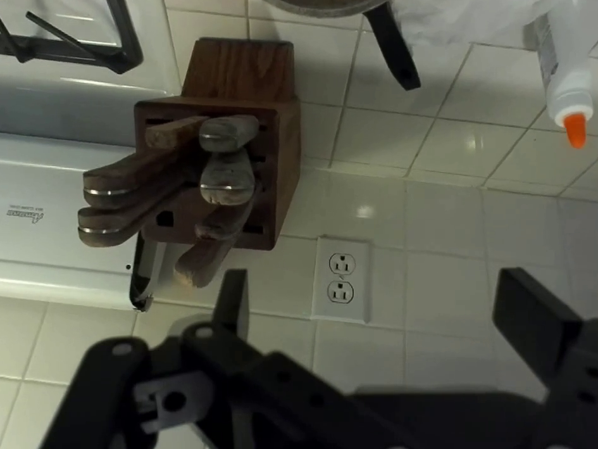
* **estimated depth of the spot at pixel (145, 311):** 53.0 cm.
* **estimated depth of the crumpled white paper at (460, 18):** 41.7 cm.
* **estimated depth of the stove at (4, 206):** 48.1 cm.
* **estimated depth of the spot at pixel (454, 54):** 47.5 cm.
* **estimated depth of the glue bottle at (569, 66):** 36.6 cm.
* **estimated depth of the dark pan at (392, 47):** 41.0 cm.
